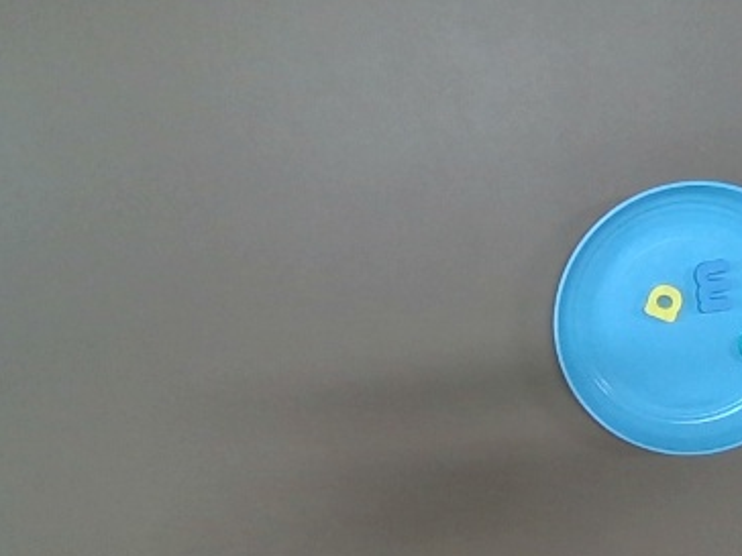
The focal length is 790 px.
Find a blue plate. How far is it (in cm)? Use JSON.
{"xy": [696, 302], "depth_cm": 57.3}
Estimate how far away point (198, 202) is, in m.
0.570
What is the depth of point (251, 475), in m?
0.601
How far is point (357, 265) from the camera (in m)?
0.576
